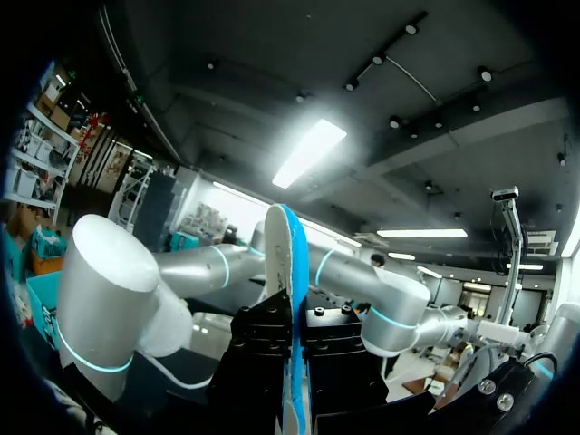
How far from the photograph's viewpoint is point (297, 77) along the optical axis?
1842 mm

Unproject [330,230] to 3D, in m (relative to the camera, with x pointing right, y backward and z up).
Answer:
(0.908, -4.907, -0.209)

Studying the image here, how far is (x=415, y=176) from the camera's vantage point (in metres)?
2.802

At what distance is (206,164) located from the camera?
183.18 inches

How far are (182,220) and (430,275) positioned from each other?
24.916ft

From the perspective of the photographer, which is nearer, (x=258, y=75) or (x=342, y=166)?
(x=258, y=75)

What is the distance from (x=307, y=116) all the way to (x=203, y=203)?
3.612 metres

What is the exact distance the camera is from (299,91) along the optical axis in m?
2.048

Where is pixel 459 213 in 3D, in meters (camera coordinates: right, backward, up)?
(3.527, -3.007, 0.197)

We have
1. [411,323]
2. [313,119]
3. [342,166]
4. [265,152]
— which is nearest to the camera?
[411,323]

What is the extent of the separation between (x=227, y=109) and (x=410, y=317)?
3508mm

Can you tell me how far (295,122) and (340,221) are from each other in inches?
116.95

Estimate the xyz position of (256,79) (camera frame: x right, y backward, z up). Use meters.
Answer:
(-0.527, -2.013, 1.927)

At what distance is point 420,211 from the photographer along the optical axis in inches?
131.88

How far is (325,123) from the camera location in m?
1.812

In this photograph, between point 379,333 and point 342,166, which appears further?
point 342,166

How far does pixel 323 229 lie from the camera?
4.907 meters

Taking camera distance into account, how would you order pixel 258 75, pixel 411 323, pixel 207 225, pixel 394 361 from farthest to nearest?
1. pixel 207 225
2. pixel 258 75
3. pixel 394 361
4. pixel 411 323

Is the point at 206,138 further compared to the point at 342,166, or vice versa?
the point at 206,138

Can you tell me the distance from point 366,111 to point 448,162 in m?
1.493

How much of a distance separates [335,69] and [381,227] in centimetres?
421.2

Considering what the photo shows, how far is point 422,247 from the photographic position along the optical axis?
4671mm

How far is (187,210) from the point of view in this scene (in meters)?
4.580
